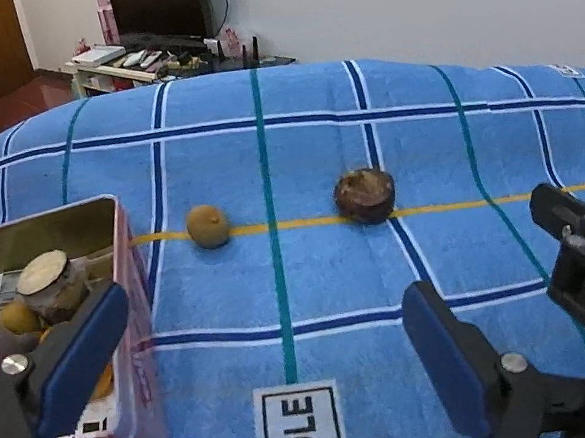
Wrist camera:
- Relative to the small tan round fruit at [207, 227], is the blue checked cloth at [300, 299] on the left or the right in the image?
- right
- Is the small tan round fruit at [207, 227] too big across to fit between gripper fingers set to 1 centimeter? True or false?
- true
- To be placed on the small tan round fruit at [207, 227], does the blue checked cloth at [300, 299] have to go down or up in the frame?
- up
